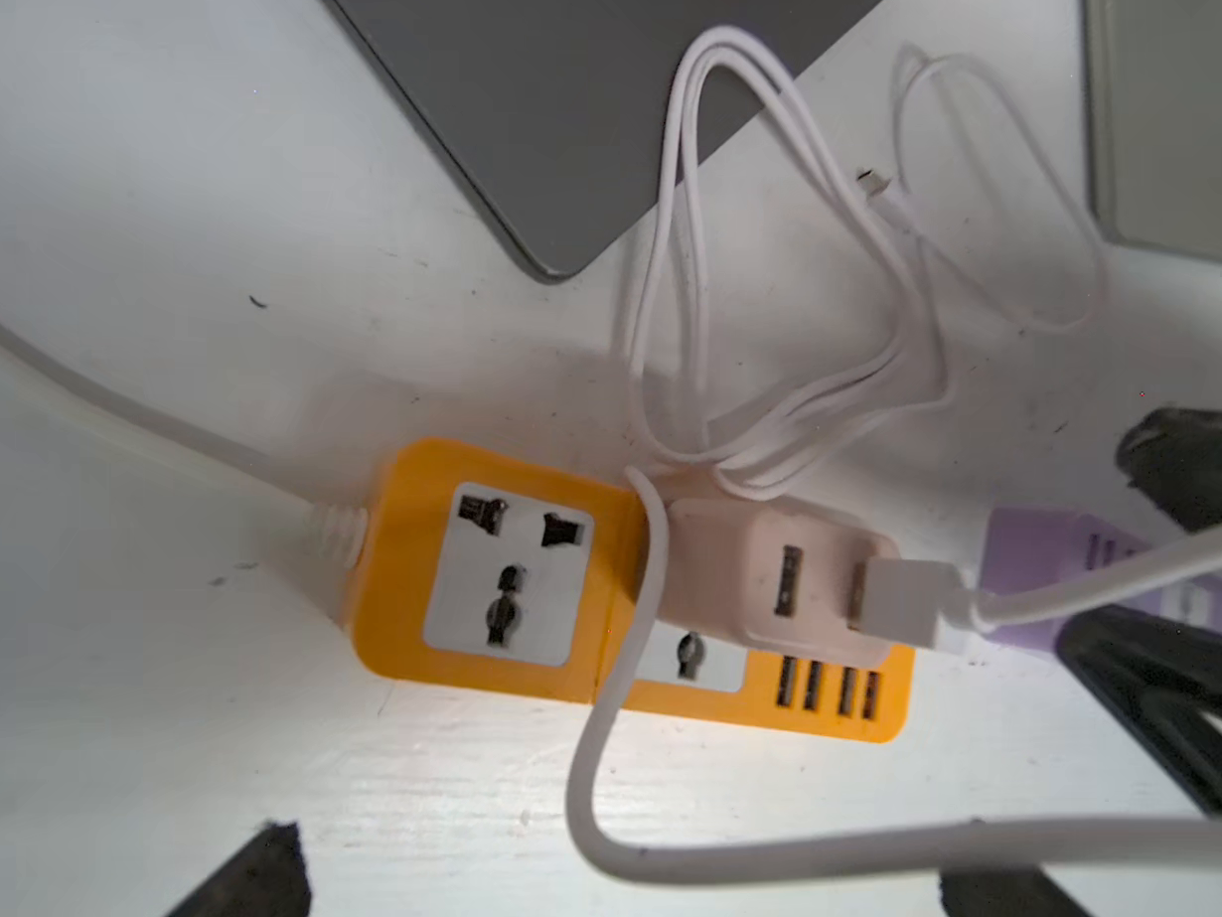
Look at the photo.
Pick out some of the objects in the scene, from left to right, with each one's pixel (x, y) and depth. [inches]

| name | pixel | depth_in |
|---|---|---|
| orange power strip | [476, 568] | 5.7 |
| white usb cable | [895, 202] | 9.3 |
| white usb cable | [910, 371] | 9.6 |

